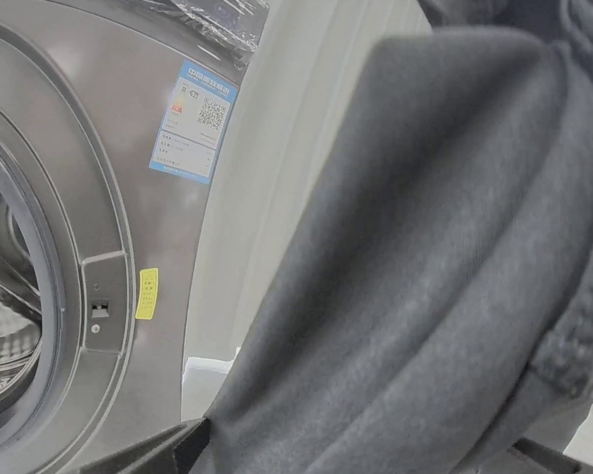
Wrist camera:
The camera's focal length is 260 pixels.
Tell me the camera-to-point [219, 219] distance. 86.5 centimeters
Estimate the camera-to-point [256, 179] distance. 88.3 centimeters
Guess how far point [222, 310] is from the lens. 89.4 centimeters
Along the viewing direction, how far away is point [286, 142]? 89.6 centimeters
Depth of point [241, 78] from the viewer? 26.9 centimeters
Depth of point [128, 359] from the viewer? 23.0 centimeters
